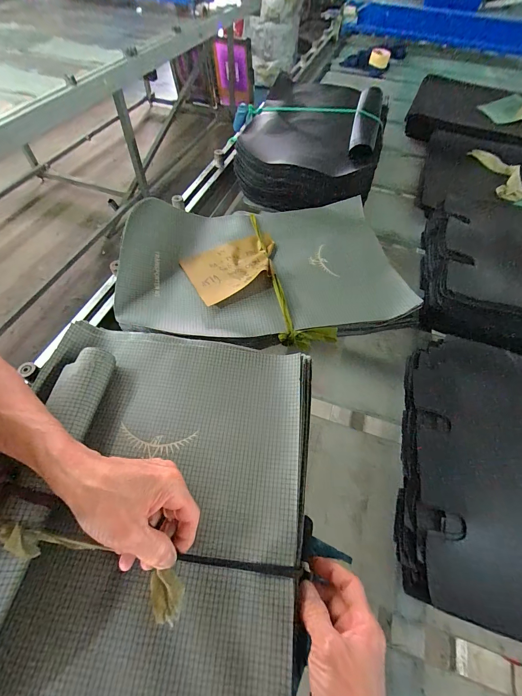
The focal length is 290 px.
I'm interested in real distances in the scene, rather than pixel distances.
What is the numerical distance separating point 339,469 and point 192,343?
26.8cm

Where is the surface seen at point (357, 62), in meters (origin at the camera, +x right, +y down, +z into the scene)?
(0.355, -1.047, 1.081)

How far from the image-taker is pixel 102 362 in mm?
353

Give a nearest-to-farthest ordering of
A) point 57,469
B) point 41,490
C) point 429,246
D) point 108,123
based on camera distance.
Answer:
1. point 57,469
2. point 41,490
3. point 429,246
4. point 108,123

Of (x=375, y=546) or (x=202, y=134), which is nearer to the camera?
(x=375, y=546)

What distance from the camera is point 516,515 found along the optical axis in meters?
0.348

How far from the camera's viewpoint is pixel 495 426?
402 mm

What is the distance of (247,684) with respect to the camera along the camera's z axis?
236mm

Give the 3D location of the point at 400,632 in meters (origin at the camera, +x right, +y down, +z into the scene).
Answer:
(0.155, 0.316, 0.327)

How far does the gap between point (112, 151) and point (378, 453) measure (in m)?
2.634

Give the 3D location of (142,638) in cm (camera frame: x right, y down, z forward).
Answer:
(-10.0, 24.6, 24.9)

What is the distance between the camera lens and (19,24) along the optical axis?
1403 mm

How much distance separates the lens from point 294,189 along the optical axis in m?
0.642

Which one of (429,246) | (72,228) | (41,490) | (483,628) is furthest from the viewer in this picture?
(72,228)

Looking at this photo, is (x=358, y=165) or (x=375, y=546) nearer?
(x=375, y=546)

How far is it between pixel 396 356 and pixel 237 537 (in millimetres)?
401

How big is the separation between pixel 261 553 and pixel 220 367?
0.667ft

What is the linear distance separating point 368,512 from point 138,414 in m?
0.316

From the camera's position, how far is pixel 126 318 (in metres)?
0.469

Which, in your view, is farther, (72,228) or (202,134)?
(202,134)

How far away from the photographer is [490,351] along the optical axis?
17.81 inches

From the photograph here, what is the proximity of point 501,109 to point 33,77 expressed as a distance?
158.5cm

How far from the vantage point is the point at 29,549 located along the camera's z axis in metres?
0.245
